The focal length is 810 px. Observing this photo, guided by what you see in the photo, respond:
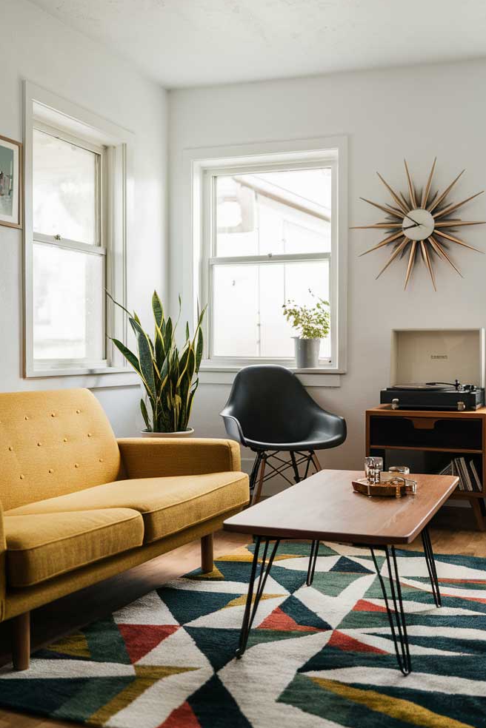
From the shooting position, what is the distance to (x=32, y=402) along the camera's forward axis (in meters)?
3.31

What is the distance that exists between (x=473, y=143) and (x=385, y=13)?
1035 millimetres

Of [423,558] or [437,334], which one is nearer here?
[423,558]

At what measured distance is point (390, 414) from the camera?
4508 mm

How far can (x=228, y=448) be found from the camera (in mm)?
3554

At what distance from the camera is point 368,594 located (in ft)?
10.2

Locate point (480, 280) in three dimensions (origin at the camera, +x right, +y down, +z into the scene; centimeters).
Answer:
(141, -50, 482)

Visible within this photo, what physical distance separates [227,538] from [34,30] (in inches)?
109

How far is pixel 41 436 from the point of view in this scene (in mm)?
3265

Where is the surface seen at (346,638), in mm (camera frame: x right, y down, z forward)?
(337, 897, 2622)

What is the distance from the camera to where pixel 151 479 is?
3.54m

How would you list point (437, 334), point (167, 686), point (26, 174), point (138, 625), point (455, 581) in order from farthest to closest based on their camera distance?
point (437, 334), point (26, 174), point (455, 581), point (138, 625), point (167, 686)

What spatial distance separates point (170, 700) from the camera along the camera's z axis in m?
2.16

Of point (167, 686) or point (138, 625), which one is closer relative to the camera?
point (167, 686)

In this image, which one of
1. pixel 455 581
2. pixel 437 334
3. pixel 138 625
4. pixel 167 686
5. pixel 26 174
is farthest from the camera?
pixel 437 334

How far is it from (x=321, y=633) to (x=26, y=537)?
3.42 ft

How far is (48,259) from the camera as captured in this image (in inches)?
173

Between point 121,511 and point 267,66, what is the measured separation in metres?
3.30

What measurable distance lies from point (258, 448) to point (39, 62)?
7.56 feet

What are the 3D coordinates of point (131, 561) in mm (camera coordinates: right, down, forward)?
(-387, 685, 2787)

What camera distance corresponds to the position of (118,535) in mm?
2623

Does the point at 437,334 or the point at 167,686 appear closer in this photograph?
the point at 167,686

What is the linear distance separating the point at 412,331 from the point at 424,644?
102 inches
